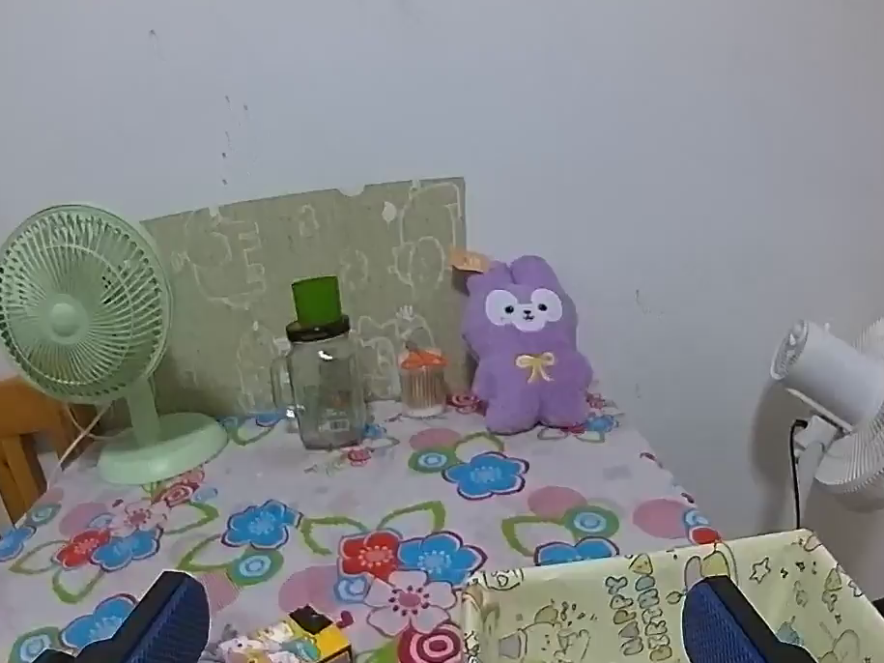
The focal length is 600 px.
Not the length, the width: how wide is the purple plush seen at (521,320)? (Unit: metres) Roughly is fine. 0.12 m
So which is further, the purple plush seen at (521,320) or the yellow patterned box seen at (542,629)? the purple plush
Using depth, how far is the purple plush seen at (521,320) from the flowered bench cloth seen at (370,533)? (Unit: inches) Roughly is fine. 12 in
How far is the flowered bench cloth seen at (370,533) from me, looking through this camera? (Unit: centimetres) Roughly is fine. 50 cm
